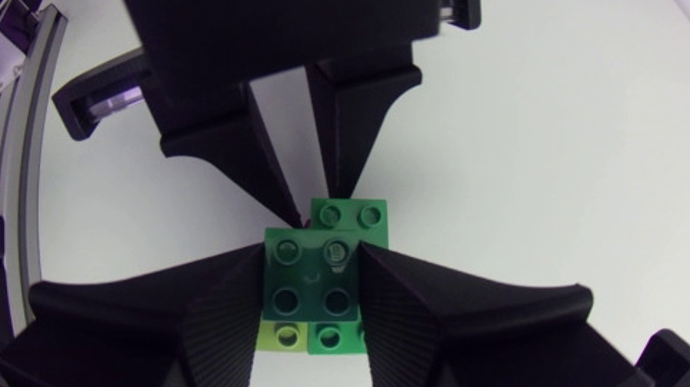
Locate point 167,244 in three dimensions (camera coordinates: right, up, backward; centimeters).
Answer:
(-10.6, -3.3, -17.5)

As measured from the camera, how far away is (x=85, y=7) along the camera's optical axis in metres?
0.26

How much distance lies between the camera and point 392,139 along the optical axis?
7.32 inches

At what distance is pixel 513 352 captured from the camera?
0.134 feet

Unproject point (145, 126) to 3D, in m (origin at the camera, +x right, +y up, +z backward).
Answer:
(-0.143, 0.046, -0.198)

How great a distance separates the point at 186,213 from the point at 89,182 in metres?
0.10

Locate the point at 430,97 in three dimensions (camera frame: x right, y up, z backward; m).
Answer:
(0.054, 0.059, -0.192)

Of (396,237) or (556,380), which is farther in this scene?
(396,237)

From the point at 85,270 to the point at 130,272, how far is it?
0.153ft

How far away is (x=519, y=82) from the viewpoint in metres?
0.19

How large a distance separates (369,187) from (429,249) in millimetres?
47

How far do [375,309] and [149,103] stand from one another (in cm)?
9.0

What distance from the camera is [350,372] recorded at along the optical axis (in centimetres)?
15.3

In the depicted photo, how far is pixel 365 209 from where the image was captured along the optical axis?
0.431 ft

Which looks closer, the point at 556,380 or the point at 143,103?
the point at 556,380

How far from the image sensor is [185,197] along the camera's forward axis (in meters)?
0.18

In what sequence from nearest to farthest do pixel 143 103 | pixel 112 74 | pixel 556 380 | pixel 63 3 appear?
pixel 556 380
pixel 112 74
pixel 143 103
pixel 63 3

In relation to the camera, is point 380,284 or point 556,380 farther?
point 380,284

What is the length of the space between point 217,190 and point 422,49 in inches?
6.39

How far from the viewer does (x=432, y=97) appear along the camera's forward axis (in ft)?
0.63

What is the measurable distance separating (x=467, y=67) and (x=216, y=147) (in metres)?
0.17

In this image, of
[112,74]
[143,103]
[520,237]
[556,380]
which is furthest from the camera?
[143,103]

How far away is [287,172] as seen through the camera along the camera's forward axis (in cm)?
18.3
